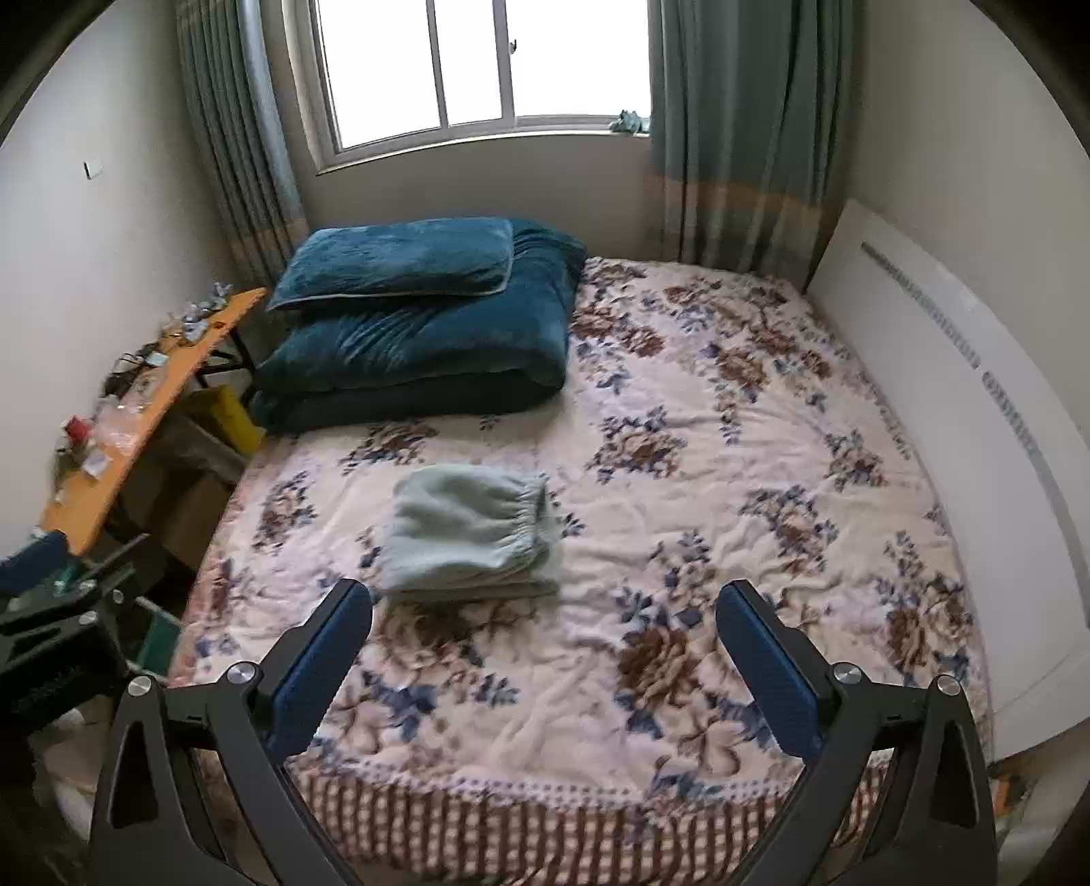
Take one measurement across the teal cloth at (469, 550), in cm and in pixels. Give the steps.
Real size ~ 25.3 cm
Opposite edges: (469, 465), (469, 599)
Size in pixels = 599 - 465 = 134 px
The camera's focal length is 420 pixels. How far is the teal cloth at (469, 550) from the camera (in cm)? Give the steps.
Distance from the camera = focal length * real size / size in pixels = 420 * 25.3 / 134 = 79.3 cm
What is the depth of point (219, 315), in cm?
122.9
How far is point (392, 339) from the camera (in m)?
0.99
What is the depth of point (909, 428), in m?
1.00
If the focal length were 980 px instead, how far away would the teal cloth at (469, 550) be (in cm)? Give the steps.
Distance from the camera = focal length * real size / size in pixels = 980 * 25.3 / 134 = 185.0 cm
